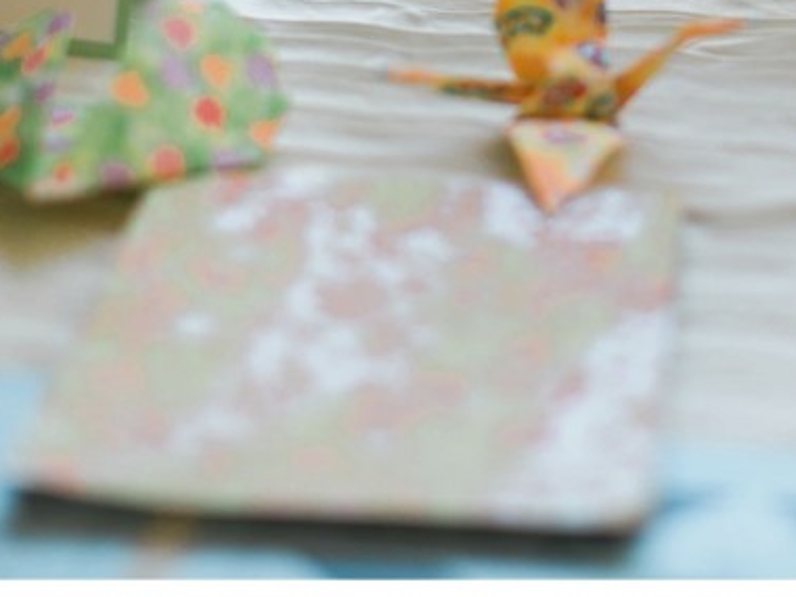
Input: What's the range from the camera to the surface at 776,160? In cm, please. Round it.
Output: 65 cm from the camera.
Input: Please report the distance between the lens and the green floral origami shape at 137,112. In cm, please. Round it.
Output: The depth is 62 cm.
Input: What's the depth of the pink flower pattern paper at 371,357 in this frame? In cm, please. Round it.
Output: The pink flower pattern paper at 371,357 sits about 56 cm away.
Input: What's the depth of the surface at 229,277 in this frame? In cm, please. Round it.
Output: 58 cm from the camera.
